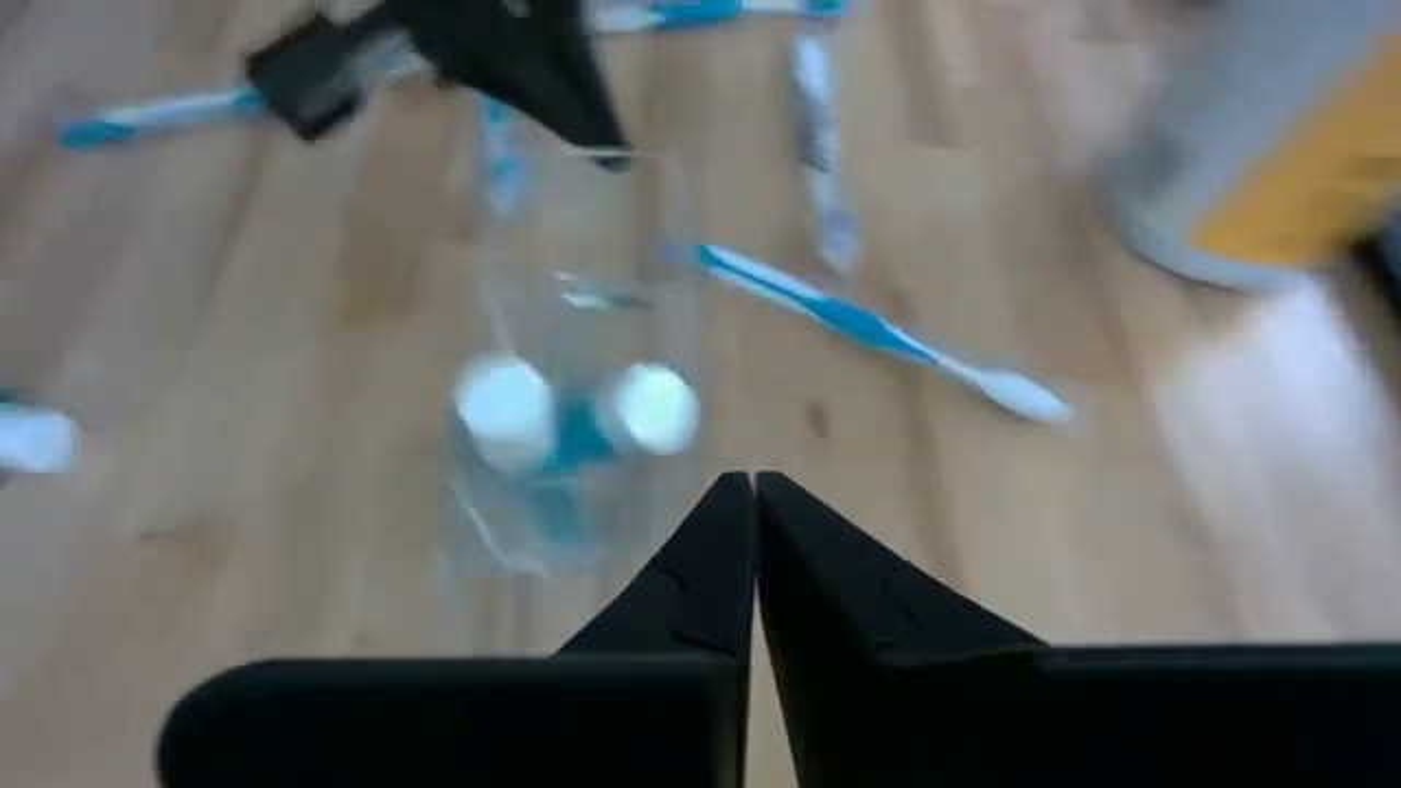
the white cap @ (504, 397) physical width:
2.4 cm.
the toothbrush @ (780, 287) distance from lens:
31.6 cm.
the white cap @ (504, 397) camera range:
18.0 cm.
